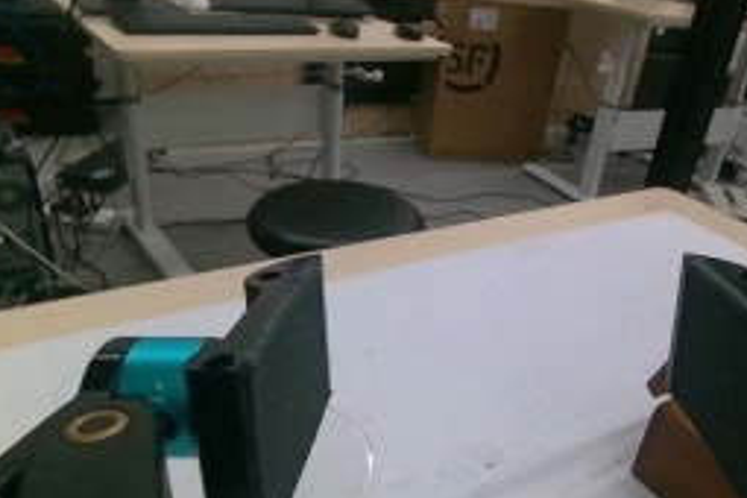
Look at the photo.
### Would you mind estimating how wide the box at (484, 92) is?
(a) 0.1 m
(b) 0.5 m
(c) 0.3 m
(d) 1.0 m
b

